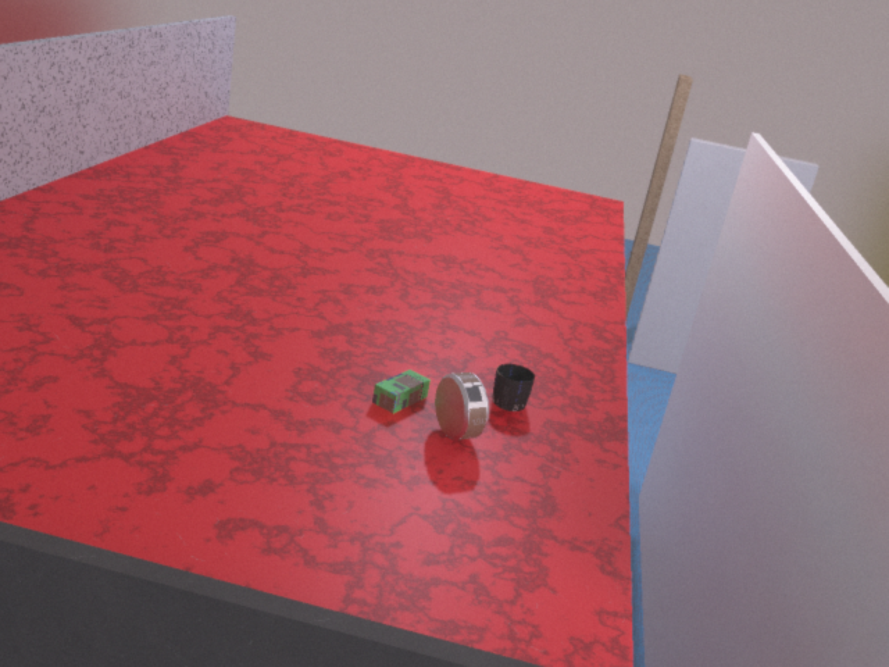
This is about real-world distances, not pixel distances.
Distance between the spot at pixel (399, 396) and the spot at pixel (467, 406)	11.7 centimeters
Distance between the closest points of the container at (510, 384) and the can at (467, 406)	8.0 centimeters
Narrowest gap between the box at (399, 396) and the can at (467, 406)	4.2 centimeters
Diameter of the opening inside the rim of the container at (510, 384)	5.3 centimeters
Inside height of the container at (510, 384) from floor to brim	4.4 centimeters
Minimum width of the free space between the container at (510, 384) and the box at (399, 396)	9.2 centimeters
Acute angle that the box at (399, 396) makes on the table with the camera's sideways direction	54 deg
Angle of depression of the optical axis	23 deg
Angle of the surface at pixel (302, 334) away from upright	90 deg
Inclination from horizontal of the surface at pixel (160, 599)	90 deg
